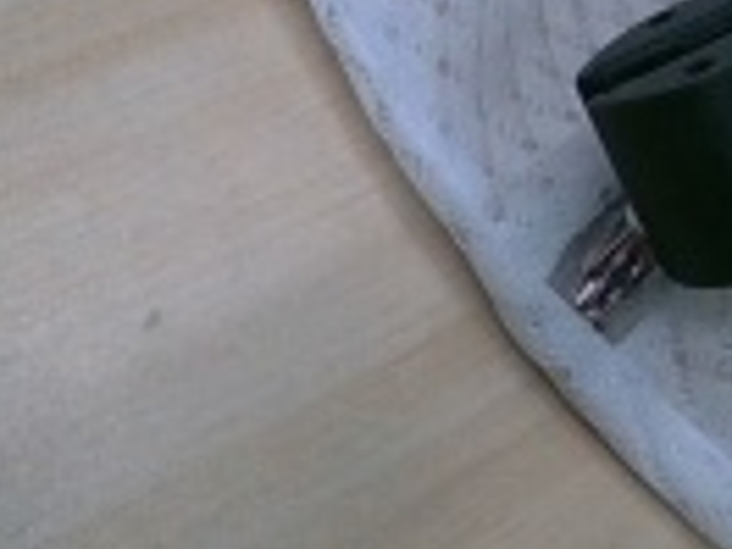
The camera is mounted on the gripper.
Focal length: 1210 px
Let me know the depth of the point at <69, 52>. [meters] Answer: 0.133 meters
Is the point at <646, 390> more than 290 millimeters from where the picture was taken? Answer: No
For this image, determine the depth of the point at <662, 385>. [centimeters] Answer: 14.2 centimeters
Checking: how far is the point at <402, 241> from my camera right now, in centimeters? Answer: 14.0 centimeters
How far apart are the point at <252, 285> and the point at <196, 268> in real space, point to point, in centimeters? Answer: 0.6 centimeters
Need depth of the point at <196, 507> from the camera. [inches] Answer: 4.8 inches
